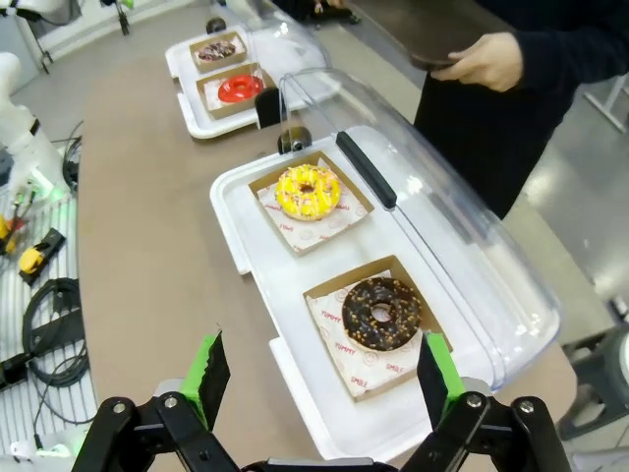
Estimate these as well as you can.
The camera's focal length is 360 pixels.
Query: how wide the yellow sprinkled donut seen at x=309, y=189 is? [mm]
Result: Around 92 mm
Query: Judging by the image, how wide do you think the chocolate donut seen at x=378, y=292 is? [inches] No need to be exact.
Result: Around 4 in
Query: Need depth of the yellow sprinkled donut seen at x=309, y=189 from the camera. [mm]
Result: Around 521 mm
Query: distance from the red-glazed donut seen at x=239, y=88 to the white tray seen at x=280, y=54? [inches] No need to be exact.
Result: Around 6 in
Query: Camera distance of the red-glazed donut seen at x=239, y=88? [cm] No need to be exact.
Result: Around 66 cm
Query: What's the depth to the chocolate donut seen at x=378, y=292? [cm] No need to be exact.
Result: Around 41 cm
